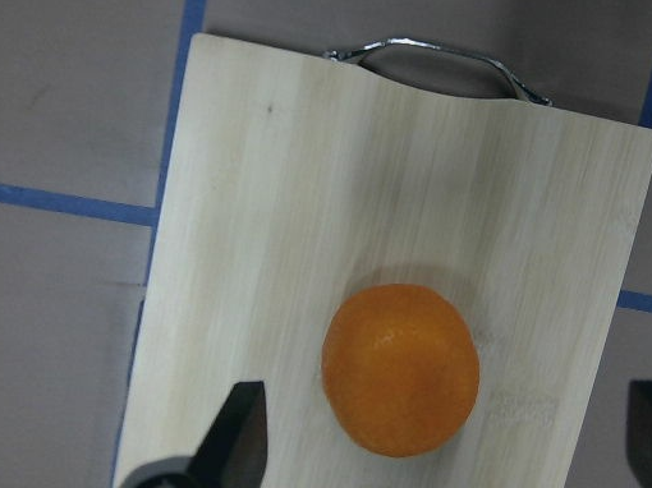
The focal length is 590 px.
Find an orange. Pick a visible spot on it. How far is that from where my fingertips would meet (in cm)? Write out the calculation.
Where the fingertips would meet: at (441, 396), depth ≈ 16.0 cm
Orange: at (399, 357), depth ≈ 24.6 cm
Ahead = object depth − fingertip depth = 24.6 − 16.0 = 8.6 cm
Right of the fingertips ≈ -1.1 cm
Down from the fingertips ≈ 1.5 cm
Straight-line distance = √(ahead² + right² + down²) = √(8.6² + (-1.1)² + 1.5²) = 8.8 cm
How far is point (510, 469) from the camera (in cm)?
32.9
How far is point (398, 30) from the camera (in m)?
0.301
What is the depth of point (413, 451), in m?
0.254
